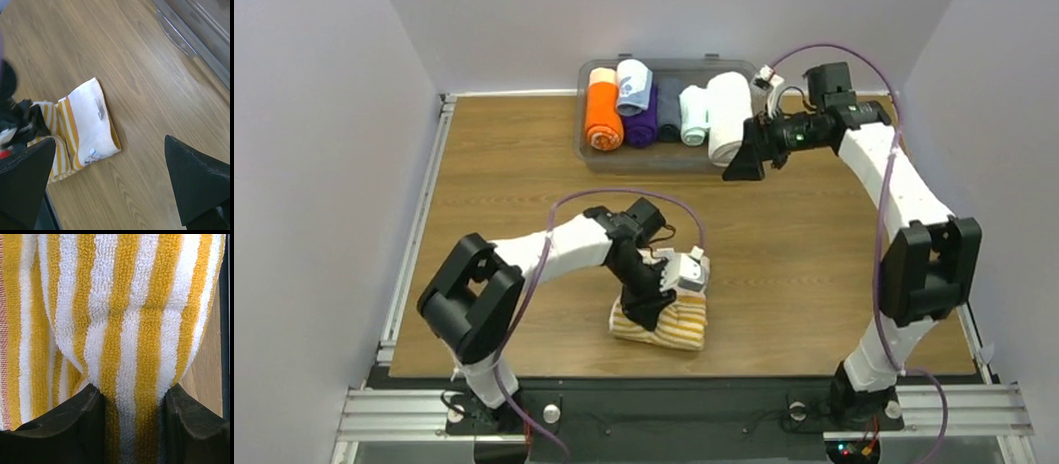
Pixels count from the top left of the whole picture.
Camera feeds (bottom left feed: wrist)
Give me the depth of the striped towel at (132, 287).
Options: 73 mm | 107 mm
107 mm
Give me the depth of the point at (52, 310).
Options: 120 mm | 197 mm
120 mm
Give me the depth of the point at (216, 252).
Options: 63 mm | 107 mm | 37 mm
107 mm
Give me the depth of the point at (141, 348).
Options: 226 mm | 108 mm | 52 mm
108 mm
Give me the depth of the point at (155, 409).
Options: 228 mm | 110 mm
110 mm
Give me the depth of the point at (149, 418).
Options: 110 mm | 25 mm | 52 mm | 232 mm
110 mm
